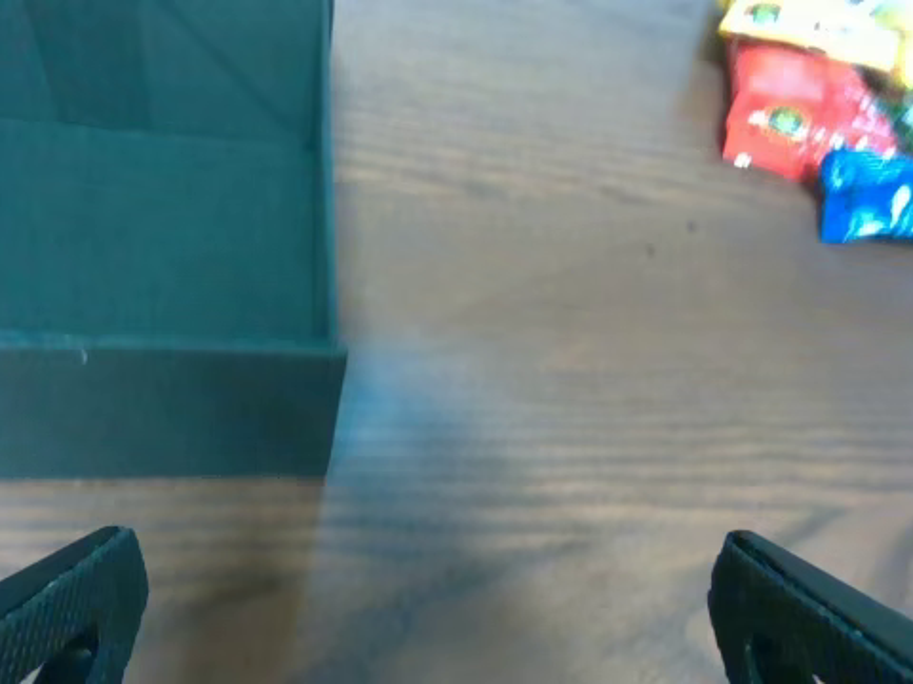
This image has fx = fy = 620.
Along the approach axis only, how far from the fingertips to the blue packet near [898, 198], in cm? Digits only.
27.7
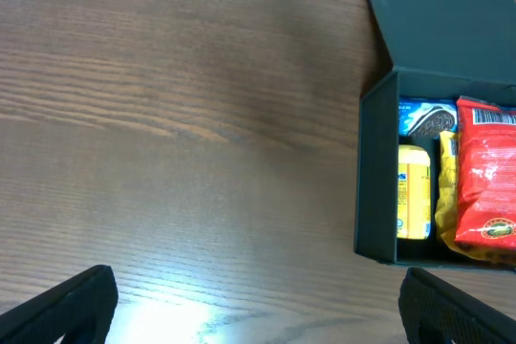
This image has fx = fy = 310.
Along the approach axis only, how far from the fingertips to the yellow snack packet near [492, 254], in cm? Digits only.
17.8
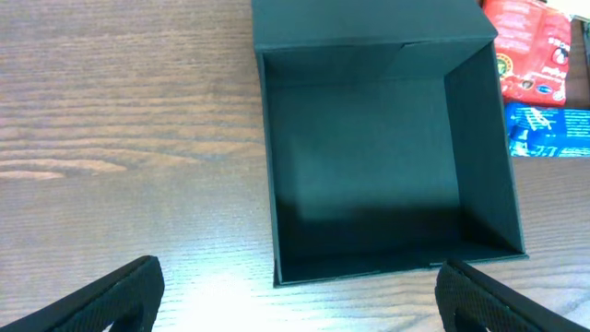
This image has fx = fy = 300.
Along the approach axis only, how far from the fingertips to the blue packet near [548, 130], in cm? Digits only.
20.2
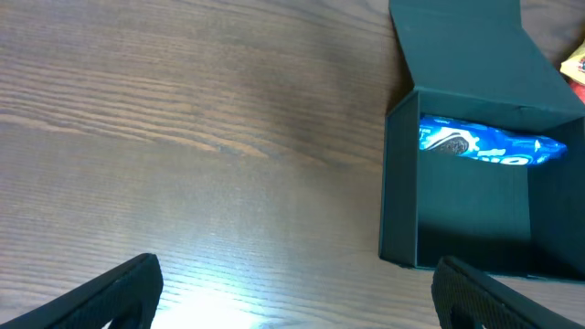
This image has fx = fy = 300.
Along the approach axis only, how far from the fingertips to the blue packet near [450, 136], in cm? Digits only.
24.5
